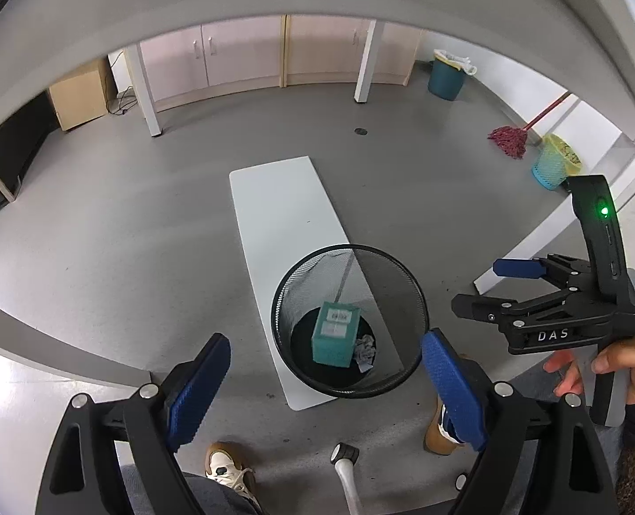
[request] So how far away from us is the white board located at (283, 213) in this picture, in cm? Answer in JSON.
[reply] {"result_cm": 84}
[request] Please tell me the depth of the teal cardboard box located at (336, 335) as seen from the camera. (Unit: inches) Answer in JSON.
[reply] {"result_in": 21}
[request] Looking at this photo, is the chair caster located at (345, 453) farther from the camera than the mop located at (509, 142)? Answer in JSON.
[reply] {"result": false}
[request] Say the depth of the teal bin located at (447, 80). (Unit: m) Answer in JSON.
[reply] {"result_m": 1.30}
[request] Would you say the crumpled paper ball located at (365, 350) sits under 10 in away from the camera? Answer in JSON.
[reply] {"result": false}
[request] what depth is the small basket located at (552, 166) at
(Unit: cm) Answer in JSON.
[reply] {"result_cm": 102}
